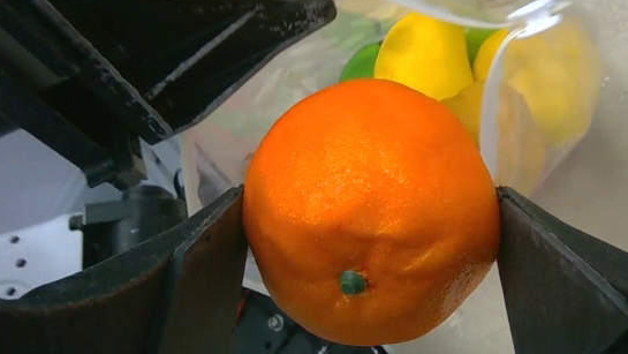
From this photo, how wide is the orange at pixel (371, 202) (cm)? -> 6.2 centimeters
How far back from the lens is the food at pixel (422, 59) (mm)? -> 274 millimeters
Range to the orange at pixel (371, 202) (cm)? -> 11.4 centimeters
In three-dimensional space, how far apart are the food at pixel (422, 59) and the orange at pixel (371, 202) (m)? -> 0.169 meters
